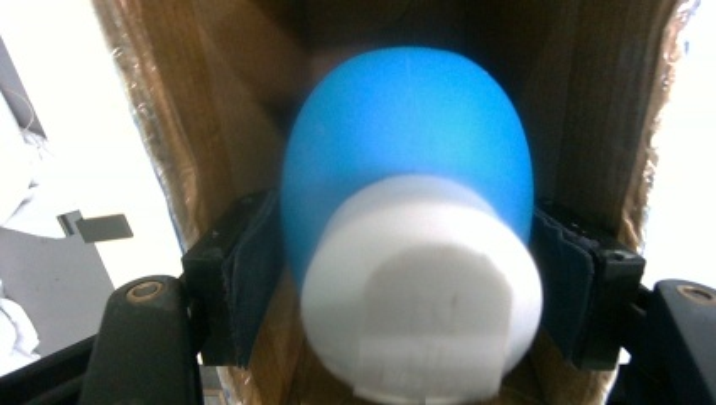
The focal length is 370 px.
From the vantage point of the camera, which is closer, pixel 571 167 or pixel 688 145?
pixel 571 167

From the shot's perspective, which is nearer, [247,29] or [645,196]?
[645,196]

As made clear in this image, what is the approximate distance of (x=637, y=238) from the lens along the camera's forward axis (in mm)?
65

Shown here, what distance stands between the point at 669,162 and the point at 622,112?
0.210 meters

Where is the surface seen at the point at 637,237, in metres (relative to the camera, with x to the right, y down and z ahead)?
(0.050, 0.006, 0.065)

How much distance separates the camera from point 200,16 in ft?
0.295

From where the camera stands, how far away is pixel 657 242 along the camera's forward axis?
24.7 centimetres

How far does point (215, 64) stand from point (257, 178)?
0.105ft

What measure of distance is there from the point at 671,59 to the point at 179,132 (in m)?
0.093

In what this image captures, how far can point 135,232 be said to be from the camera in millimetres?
297

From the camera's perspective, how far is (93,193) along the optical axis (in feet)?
0.940

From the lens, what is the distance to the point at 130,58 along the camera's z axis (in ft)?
0.224

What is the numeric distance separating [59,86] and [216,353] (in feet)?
0.920

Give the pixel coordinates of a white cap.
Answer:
(423, 296)

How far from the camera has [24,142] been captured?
36.76 inches

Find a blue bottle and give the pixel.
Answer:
(406, 159)

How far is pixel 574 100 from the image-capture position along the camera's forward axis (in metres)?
0.089

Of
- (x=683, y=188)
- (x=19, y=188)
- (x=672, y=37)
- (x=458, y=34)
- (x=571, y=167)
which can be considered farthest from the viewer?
(x=19, y=188)

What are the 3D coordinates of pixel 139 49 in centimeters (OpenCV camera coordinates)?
(-4.2, -2.9, 6.9)
